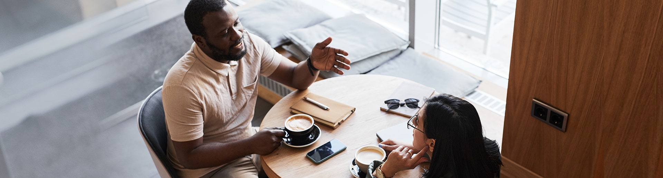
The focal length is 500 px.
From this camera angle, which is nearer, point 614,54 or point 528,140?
point 614,54

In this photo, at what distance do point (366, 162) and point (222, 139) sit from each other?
0.72 m

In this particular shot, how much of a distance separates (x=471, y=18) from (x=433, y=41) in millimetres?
373

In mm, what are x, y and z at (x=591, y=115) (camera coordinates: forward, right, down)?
(1429, 739, 74)

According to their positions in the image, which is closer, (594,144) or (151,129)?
(594,144)

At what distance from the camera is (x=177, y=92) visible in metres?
1.86

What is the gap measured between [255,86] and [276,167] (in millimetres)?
557

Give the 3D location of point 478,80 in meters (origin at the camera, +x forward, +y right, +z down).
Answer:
(2.91, 0.85, -0.05)

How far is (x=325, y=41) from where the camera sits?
2145 millimetres

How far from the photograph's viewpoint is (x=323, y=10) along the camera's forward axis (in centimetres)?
389

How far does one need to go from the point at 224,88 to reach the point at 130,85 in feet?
4.87

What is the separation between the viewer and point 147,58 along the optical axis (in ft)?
10.7

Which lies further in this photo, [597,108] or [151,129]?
[151,129]

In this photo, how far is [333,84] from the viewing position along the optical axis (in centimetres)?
231

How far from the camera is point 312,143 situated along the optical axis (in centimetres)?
186

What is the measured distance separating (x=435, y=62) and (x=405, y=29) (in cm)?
52

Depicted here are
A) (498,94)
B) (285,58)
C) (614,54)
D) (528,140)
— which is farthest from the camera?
(498,94)

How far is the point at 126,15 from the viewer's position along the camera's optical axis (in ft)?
9.91

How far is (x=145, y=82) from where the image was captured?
11.0 feet

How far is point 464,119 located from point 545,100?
299 mm

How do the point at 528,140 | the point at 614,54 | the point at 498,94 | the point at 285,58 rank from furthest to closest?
the point at 498,94 → the point at 285,58 → the point at 528,140 → the point at 614,54

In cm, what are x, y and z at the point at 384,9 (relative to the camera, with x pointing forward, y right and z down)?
(363, 38, -57)

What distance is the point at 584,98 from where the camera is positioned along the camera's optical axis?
4.67 feet
